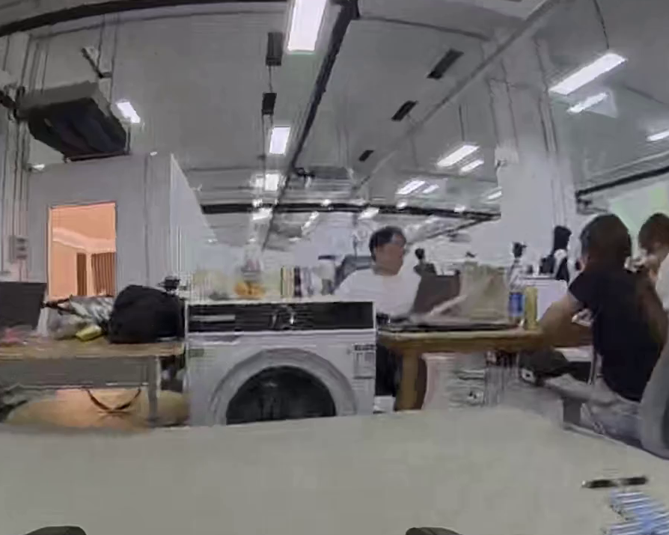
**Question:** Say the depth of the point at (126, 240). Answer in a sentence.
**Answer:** From the lens, the point at (126, 240) is about 18.7 ft away.

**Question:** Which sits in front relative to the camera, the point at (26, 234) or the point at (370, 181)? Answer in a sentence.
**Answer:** The point at (26, 234) and the point at (370, 181) differ in depth, and the closer of them is the point at (26, 234).

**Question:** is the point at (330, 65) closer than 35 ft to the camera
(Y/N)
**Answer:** Y

